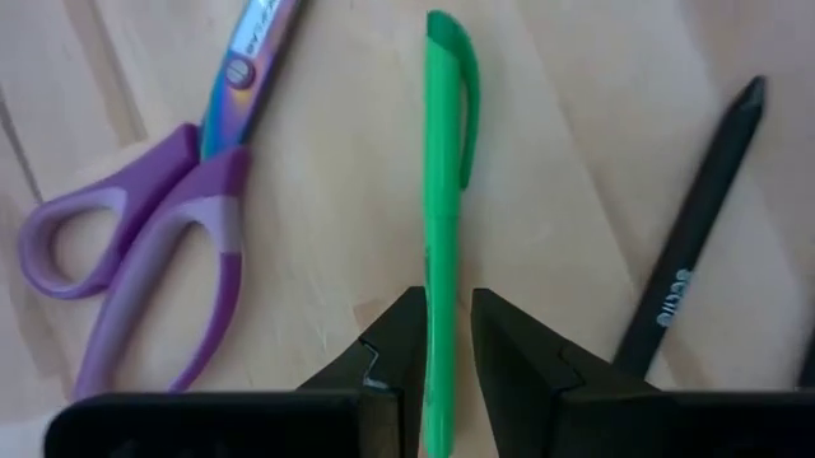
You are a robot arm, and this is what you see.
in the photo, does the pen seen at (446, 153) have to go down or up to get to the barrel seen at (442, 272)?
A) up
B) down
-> B
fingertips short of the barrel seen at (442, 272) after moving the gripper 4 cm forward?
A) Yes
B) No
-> B
